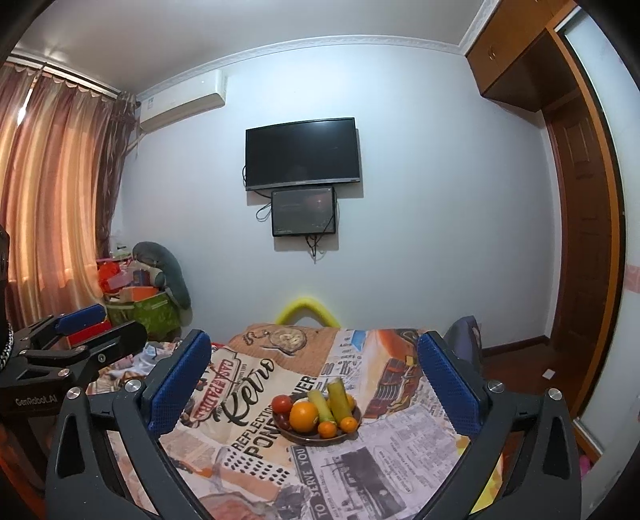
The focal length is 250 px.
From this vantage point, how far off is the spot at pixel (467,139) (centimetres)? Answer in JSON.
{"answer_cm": 132.6}
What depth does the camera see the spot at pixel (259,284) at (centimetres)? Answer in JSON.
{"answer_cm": 163.2}
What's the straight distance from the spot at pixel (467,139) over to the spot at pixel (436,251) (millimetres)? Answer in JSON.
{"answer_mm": 854}
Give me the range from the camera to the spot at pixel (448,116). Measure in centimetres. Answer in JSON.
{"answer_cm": 132.0}
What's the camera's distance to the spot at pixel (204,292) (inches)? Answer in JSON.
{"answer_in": 66.6}
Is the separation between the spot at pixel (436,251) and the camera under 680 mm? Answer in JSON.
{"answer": false}
